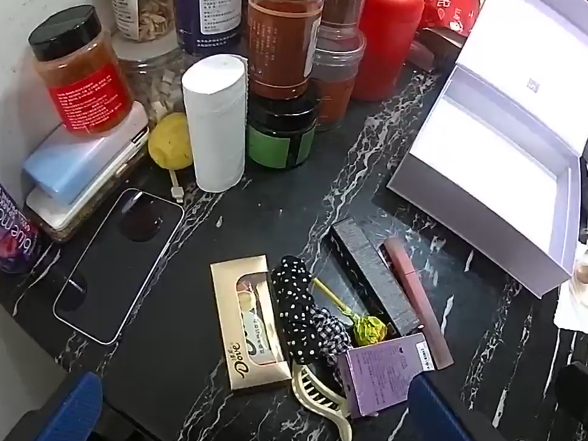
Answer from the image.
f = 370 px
Q: Real-world size check: the phone at pixel (x=113, y=272) or the gold Dove chocolate box at pixel (x=247, y=318), which is smaller? Answer in JSON.
A: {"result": "gold Dove chocolate box"}
Q: Hey, the place where the phone at pixel (x=113, y=272) is: how would the gold Dove chocolate box at pixel (x=247, y=318) have to move to get there, in the camera's left/right, up/down and forward/back? [mm] Use signs: + is right and down and forward. Answer in JSON.
A: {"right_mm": -120, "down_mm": -32, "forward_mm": 47}
